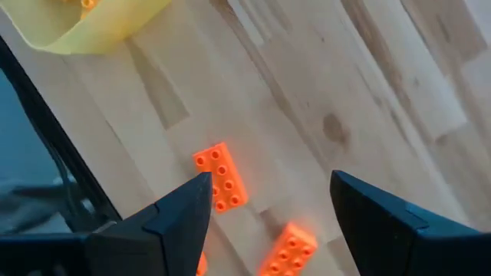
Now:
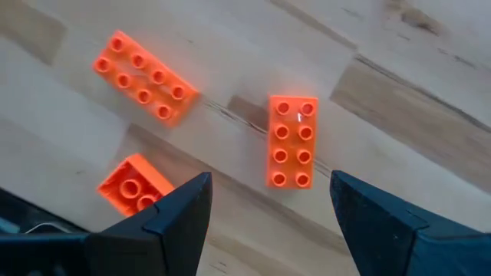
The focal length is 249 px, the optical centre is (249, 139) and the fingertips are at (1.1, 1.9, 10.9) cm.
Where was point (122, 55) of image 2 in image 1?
[215, 162]
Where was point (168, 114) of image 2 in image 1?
[222, 209]
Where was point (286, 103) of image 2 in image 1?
[294, 242]
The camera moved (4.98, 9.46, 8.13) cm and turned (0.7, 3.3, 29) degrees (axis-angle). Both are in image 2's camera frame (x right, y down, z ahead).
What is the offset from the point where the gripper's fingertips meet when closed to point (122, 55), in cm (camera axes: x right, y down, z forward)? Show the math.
Same point in image 1: (215, 162)
Lens distortion: small
Without the rotation = (215, 162) rotated by (-0.7, -3.3, -29) degrees = (217, 182)
Shift in y = 182 − 55 = 127 px
Pixels from centre = 182 − 139 = 43 px
Depth = (focal length × move down − pixels from centre × move ahead) / shift = (249 × 9.46 − 43 × 8.13) / 127 = (2355.54 − 349.59) / 127 = 2005.95 / 127 = 15.8 cm
Right of the camera ≈ -8.2 cm
Down from the camera ≈ -5.4 cm
Offset = (right, down, depth) − fingertips = (-8.2, -5.4, 15.8) − (1.1, 1.9, 10.9) = (-9.3, -7.3, 4.9) cm
Between the fingers? no
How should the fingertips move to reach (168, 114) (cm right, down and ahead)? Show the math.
Same point in image 1: (222, 209)
Lens distortion: small
Without the rotation = (222, 209) rotated by (-0.7, -3.3, -29) degrees = (246, 220)
Shift in y = 220 − 114 = 106 px
Pixels from centre = 220 − 139 = 81 px
Depth = (focal length × move down − pixels from centre × move ahead) / shift = (249 × 9.46 − 81 × 8.13) / 106 = (2355.54 − 658.53) / 106 = 1697.01 / 106 = 16.0 cm
Right of the camera = (x − centre x) × depth / focal length = (168 − 249) × 16.0 / 249 = -5.2 cm
Down from the camera = (y − centre y) × depth / focal length = (114 − 139) × 16.0 / 249 = -1.6 cm
Offset = (right, down, depth) − fingertips = (-5.2, -1.6, 16.0) − (1.1, 1.9, 10.9) = (-6.3, -3.5, 5.1) cm
Between the fingers? no
